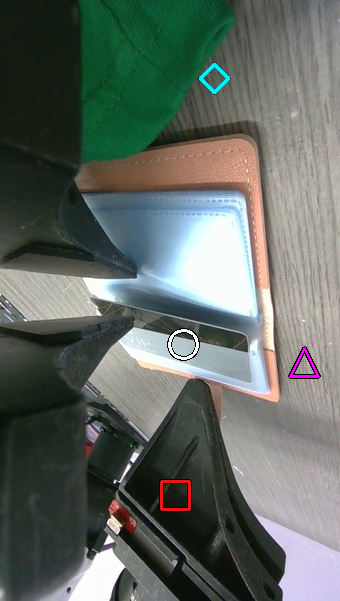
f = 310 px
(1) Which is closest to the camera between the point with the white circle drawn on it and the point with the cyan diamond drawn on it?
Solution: point with the cyan diamond drawn on it
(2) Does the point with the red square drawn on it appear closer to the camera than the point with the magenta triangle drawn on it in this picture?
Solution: No
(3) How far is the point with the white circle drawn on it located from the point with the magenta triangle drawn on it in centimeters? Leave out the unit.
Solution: 6.3
